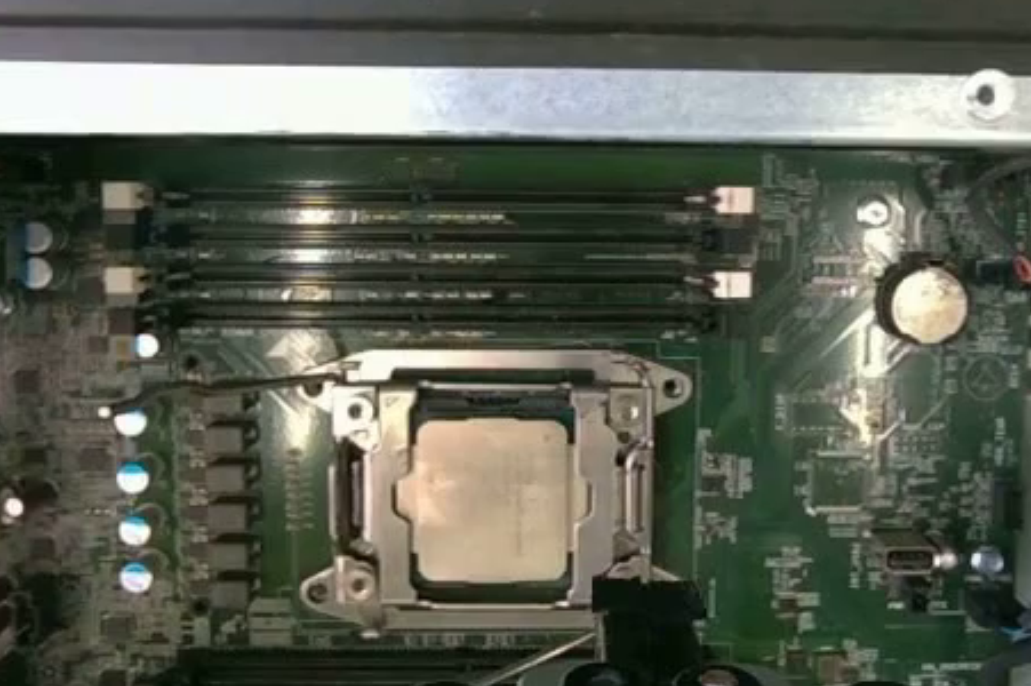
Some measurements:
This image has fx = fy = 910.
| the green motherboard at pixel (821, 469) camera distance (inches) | 10 |
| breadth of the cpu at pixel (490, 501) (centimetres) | 5 |
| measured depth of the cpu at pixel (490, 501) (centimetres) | 24 |
